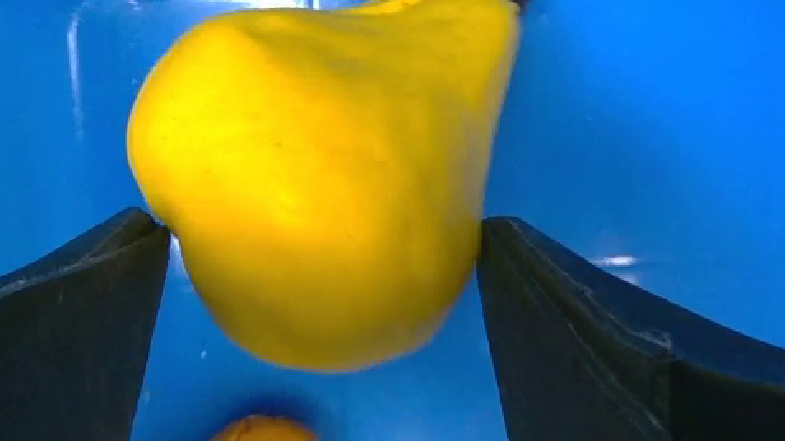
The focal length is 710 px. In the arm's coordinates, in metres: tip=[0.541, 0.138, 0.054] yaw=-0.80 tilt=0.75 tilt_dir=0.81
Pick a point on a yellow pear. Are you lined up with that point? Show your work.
Yellow pear: pixel (329, 153)
Spot straight below the gripper: (318, 218)
Gap right in the picture ≈ 0.003 m
Gap up in the picture ≈ 0.019 m
Picture right, in the arm's axes = (cos(yaw), sin(yaw)) = (cos(-0.80), sin(-0.80)) = (0.697, -0.717)
Picture up, in the arm's axes = (-sin(yaw), cos(yaw)) = (0.717, 0.697)
Move = gap right · picture right + gap up · picture up = 0.003 · (0.697, -0.717) + 0.019 · (0.717, 0.697) = (0.016, 0.011) m
New position = tip + move = (0.541, 0.138) + (0.016, 0.011) = (0.557, 0.149) m
Distance to move = √(0.016² + 0.011²) = 0.019 m
Lined up (within 0.02 m)? 0.019 < 0.02, so yes
